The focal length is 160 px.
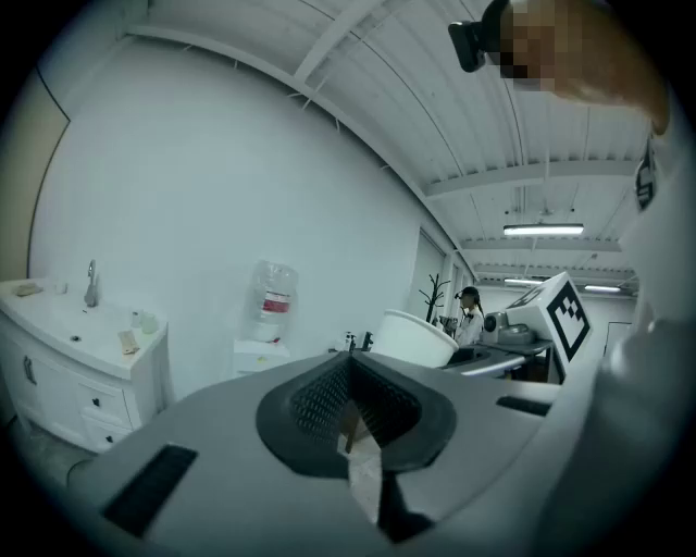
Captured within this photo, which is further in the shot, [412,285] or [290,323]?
[412,285]

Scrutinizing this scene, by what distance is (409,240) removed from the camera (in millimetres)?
2071

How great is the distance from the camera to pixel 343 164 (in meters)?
1.339

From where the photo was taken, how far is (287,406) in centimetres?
5.1

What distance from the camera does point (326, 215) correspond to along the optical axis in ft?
4.157

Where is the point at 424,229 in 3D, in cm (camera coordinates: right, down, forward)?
(119.4, -75.9, 240.3)

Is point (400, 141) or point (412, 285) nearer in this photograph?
point (400, 141)

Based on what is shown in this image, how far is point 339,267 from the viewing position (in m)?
1.379

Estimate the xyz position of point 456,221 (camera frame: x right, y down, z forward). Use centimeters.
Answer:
(192.6, -100.1, 256.5)

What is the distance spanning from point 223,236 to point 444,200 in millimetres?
2728

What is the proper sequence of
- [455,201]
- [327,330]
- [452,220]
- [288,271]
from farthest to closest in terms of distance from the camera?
[452,220] > [455,201] > [327,330] > [288,271]

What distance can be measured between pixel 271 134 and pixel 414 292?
8.320ft

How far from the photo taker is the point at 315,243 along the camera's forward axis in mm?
1224

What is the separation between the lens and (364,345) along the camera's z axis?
156.5cm

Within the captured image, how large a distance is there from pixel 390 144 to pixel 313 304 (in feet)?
5.979

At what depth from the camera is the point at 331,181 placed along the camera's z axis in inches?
50.14

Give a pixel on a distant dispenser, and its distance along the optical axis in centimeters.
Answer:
(266, 321), 78.5 centimeters

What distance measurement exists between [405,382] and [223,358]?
1189mm
